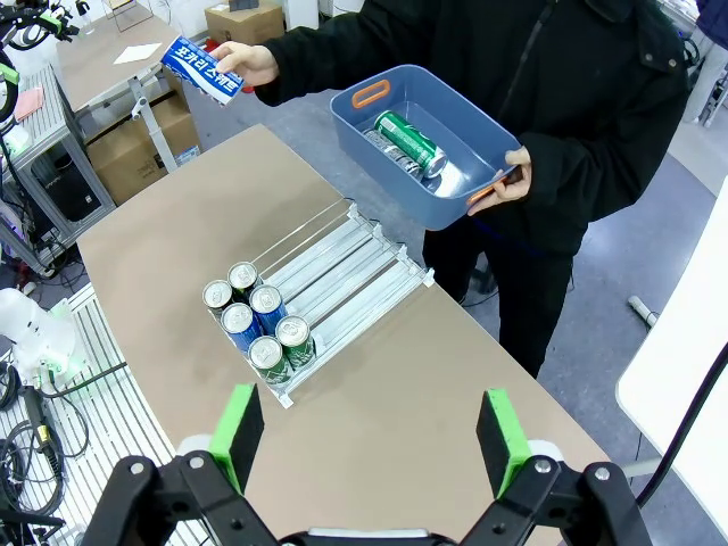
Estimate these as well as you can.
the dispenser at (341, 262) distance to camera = 0.8 meters.
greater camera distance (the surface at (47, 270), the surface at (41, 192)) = The surface at (47, 270).
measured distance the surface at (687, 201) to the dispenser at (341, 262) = 2.7 meters.
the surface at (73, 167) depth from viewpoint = 1.7 meters.
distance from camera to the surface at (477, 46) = 0.6 meters.
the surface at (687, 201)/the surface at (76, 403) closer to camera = The surface at (76, 403).
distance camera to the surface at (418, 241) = 2.0 meters.
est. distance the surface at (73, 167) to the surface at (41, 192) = 0.4 meters.
